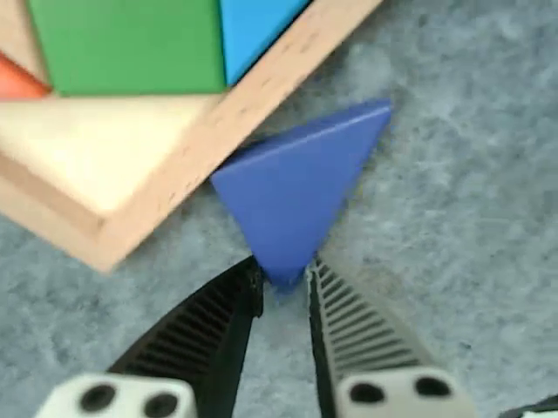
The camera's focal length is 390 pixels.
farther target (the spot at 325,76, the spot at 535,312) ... spot at 535,312
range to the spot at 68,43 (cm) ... 7.8
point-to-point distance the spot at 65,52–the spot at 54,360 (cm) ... 10.8
